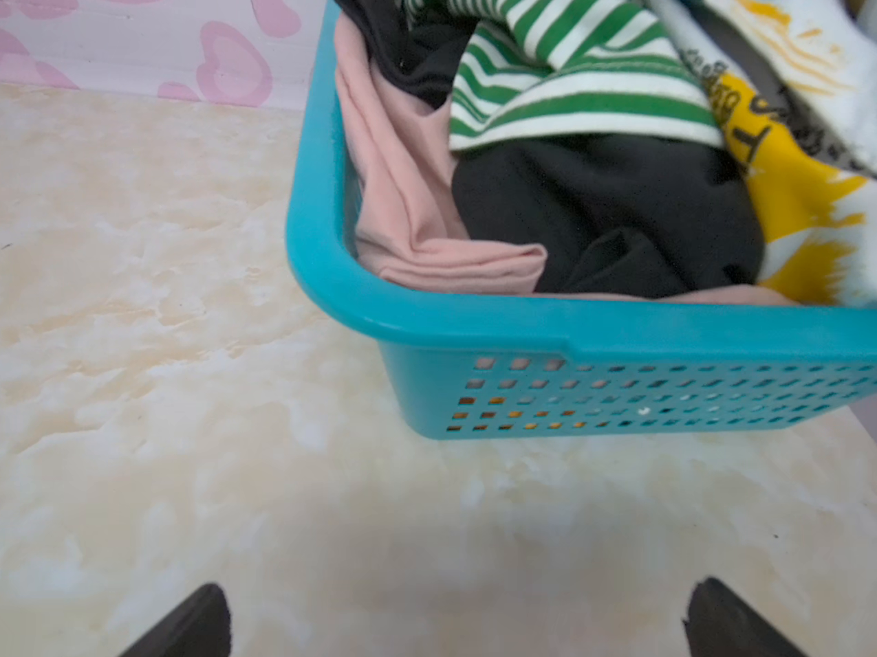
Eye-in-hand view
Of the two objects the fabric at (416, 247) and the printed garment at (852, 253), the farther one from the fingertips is the printed garment.
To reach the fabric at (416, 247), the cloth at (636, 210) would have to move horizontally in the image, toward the left.
